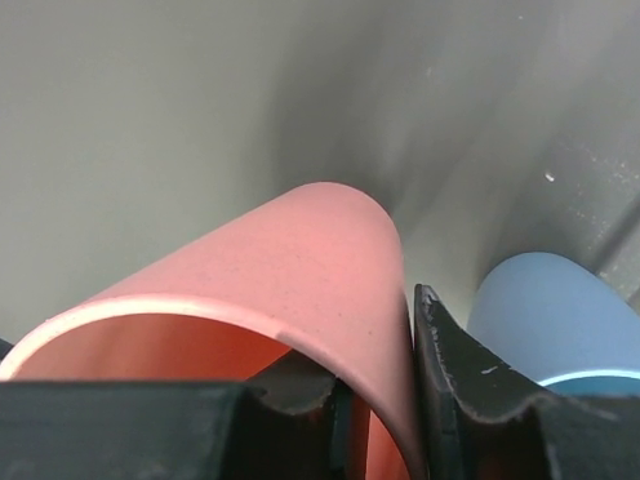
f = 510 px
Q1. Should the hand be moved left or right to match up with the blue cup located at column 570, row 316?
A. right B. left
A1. A.

